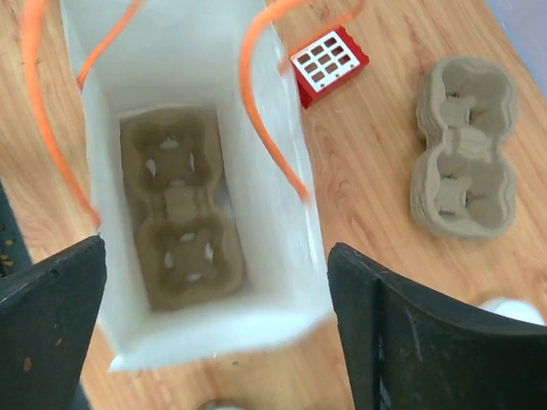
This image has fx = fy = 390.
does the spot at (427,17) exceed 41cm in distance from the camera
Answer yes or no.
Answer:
yes
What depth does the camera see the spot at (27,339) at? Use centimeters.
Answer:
8.7cm
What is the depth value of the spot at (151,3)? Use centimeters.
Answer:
24.9cm
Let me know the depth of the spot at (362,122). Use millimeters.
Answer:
526mm
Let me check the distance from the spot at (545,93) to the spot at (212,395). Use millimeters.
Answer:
605mm
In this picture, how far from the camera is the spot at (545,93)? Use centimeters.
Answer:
59.5cm
